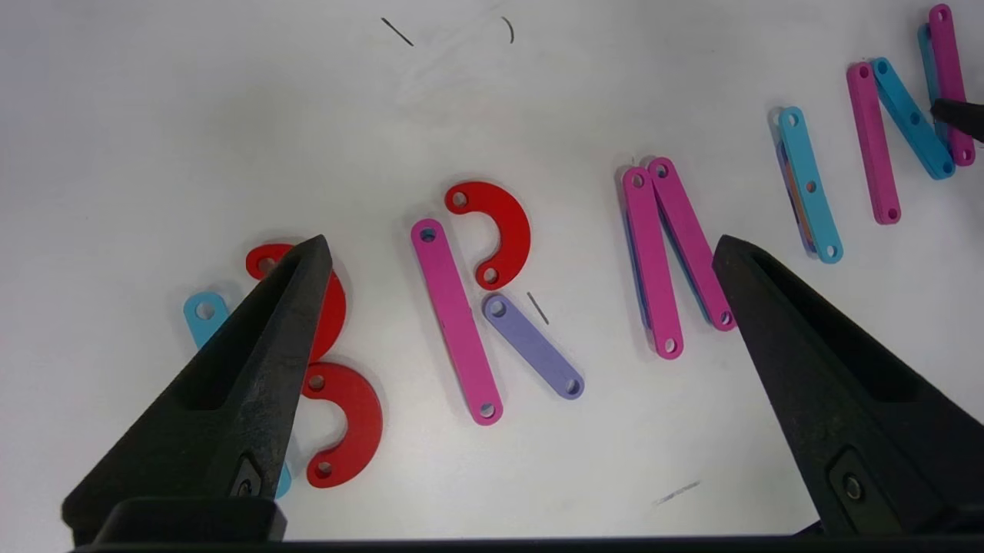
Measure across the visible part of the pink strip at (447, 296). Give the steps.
Physical span ≈ 13.2 cm
Edge pixels: (422, 219), (490, 424)
Apparent span = √((490 − 422)² + (424 − 219)²) = 216 px
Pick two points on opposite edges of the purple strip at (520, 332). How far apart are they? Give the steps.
Physical span ≈ 9.1 cm
Edge pixels: (485, 296), (580, 395)
Apparent span = √((580 − 485)² + (395 − 296)²) = 137 px
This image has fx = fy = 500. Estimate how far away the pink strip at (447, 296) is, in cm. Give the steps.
Depth = focal length × physical span ÷ apparent span = 500 × 13.2 ÷ 216 = 30.6 cm
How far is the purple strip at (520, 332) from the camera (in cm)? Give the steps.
Depth = focal length × physical span ÷ apparent span = 500 × 9.1 ÷ 137 = 33.2 cm
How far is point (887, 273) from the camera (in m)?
0.39
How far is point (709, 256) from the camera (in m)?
0.34
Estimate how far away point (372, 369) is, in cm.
29.6
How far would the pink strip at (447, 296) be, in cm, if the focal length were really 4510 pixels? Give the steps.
Depth = focal length × physical span ÷ apparent span = 4510 × 13.2 ÷ 216 = 275.6 cm
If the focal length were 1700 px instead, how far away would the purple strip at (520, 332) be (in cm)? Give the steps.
Depth = focal length × physical span ÷ apparent span = 1700 × 9.1 ÷ 137 = 112.9 cm
